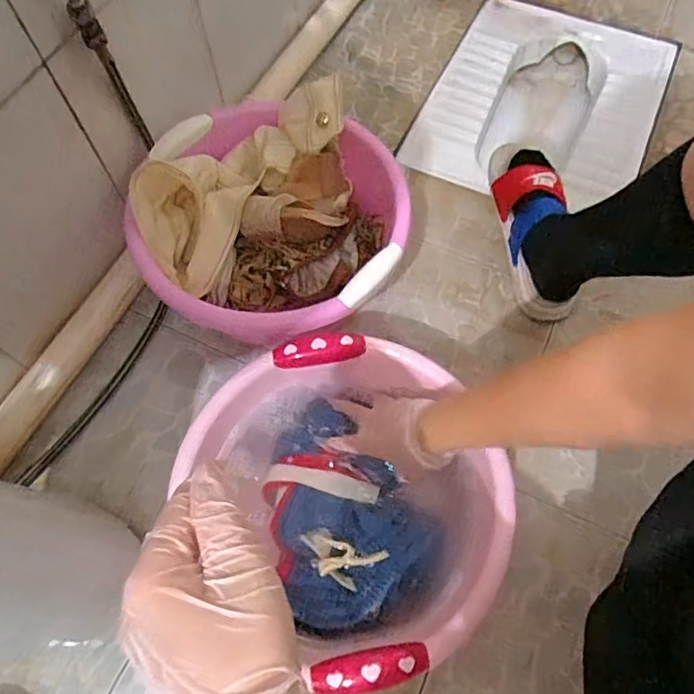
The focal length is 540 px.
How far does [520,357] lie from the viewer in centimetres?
73.1

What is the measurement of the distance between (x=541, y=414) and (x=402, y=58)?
2.640 feet

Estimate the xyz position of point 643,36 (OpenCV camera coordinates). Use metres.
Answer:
(0.529, -0.553, 0.966)

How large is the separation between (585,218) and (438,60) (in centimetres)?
48.2

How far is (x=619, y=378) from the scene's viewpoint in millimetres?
340

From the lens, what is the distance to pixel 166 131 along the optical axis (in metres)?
0.707

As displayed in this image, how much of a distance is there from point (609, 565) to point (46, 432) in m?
0.695

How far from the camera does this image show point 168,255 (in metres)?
0.677

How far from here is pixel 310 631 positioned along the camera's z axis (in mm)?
533

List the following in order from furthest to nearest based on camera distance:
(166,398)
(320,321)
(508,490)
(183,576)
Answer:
(166,398)
(320,321)
(508,490)
(183,576)

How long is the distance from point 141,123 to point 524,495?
66.8cm

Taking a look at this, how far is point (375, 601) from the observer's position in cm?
53.5

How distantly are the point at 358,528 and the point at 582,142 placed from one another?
726 mm

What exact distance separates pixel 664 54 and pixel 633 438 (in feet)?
3.010

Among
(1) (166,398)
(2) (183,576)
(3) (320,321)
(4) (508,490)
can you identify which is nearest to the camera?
(2) (183,576)

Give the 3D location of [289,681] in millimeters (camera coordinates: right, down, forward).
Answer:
(-21, 123, 198)

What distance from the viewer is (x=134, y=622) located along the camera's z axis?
0.213 m

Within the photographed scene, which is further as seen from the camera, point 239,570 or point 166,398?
point 166,398

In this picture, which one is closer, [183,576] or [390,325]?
[183,576]

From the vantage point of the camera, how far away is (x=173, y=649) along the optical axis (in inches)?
7.95

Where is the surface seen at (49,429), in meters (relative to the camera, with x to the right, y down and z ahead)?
(-0.373, 0.103, 0.680)

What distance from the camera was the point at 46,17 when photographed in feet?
1.698

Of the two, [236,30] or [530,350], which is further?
[236,30]
